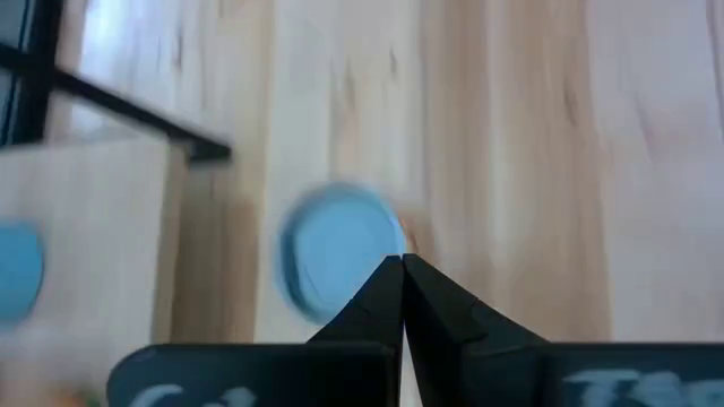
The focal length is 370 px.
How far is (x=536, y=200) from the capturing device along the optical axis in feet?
0.54

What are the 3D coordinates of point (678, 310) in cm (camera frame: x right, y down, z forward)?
(12.2, 4.0, 14.1)

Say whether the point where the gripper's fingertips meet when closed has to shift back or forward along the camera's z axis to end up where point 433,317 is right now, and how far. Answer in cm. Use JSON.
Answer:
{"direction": "back", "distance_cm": 3.8}

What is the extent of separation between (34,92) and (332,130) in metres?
0.28

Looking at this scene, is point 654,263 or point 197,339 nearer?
point 654,263

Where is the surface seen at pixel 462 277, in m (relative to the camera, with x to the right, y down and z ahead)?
(0.046, 0.033, 0.173)

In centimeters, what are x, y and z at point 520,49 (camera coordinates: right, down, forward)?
(7.6, -7.7, 17.7)

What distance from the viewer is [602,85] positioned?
0.16 m

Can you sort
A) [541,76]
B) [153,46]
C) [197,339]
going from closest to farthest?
[541,76]
[197,339]
[153,46]

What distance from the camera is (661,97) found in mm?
153

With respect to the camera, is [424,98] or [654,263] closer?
[654,263]

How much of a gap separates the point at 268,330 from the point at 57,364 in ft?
0.38

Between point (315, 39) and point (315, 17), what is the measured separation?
0.57 inches

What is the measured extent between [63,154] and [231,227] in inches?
4.46

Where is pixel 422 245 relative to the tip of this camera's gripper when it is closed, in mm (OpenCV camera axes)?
(18, 0, 72)

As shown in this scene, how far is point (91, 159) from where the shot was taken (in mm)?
213

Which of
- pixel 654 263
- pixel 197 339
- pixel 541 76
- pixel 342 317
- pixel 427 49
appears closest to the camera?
pixel 342 317

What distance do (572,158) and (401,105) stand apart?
0.09m

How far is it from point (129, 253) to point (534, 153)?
209 mm

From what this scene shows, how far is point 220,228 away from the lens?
229 millimetres

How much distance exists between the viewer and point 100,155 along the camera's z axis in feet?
0.69

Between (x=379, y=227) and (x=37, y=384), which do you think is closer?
(x=379, y=227)

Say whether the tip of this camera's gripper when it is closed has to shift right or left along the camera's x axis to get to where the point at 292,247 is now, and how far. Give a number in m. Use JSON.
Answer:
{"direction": "left", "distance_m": 0.047}

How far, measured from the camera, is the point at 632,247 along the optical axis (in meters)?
0.15

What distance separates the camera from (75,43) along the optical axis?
312mm

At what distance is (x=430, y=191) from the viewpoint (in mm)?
184

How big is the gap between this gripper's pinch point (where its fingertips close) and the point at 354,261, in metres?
0.07
